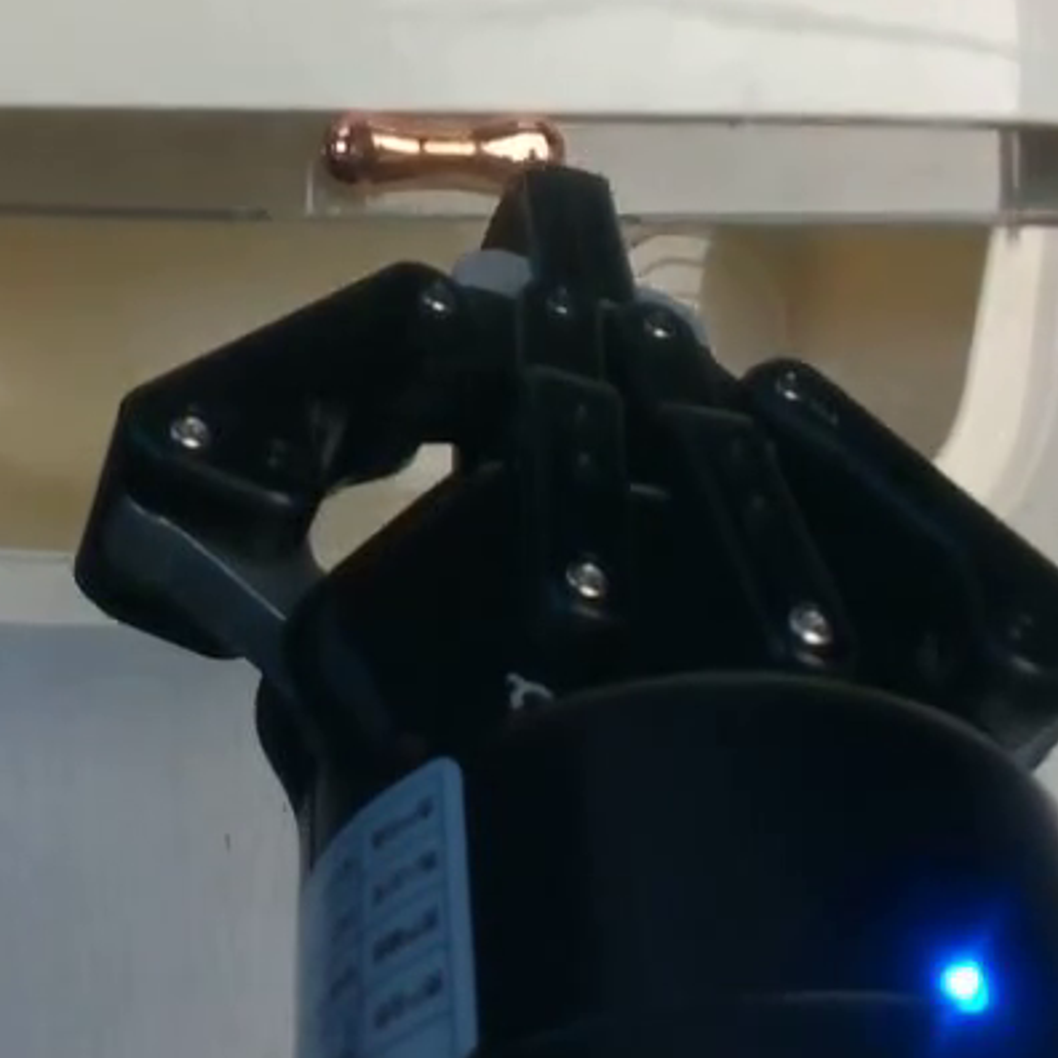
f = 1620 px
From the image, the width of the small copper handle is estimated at 12 millimeters.
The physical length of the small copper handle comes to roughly 45 millimeters.
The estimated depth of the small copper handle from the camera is 305 millimeters.
